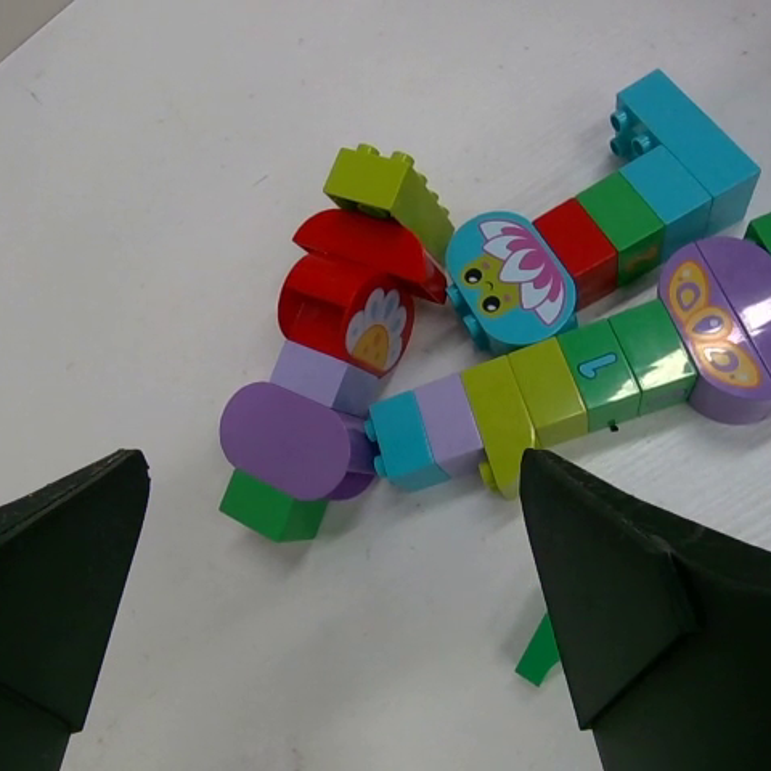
Operator: If the photo were rotated a quarter turn clockwise, would the yellow-green brick near (546,384) end up nearer the bottom or top?
Robot: bottom
Operator: To hold on to the green brick near (614,204) for as long as possible while panning, which way should the camera go, left or right?
Robot: right
Operator: To centre the yellow-green brick near (546,384) in the photo, should the yellow-green brick near (546,384) be slid left or right, as seen from the camera?
Robot: left
